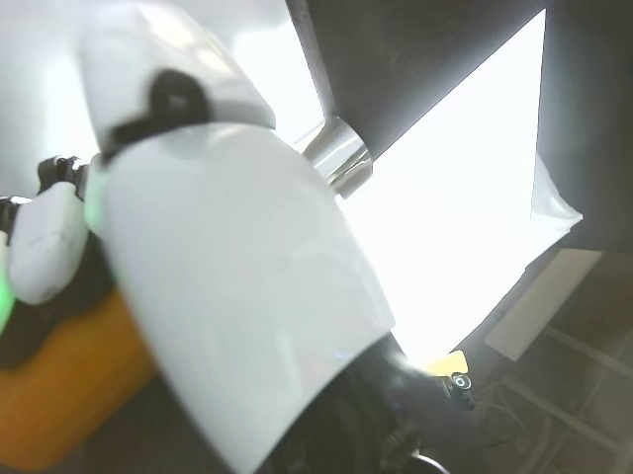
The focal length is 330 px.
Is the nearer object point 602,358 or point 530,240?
point 530,240

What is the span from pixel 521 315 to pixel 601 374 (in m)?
0.52

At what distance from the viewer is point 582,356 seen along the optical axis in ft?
6.19

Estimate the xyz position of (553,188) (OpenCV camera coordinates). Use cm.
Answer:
(44.3, -15.4, 63.2)

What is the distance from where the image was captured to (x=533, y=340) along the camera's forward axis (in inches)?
74.30

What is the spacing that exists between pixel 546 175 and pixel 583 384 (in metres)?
1.81

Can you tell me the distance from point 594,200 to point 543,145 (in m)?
0.21

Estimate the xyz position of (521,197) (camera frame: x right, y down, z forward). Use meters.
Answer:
(0.343, -0.121, 0.573)

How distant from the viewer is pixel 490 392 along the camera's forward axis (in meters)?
1.96

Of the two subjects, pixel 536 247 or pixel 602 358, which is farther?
pixel 602 358

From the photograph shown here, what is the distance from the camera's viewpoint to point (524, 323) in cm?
193.8

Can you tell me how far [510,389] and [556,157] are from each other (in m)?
1.78

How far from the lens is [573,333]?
1.95 metres

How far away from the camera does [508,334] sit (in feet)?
6.38

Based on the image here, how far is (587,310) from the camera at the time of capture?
1.96 m

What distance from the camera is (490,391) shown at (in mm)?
1954

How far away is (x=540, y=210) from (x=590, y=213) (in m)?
0.15

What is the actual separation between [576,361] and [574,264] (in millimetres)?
592

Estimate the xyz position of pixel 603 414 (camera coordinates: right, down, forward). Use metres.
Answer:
(1.481, 0.802, 1.711)

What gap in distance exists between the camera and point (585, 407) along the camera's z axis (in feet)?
5.79
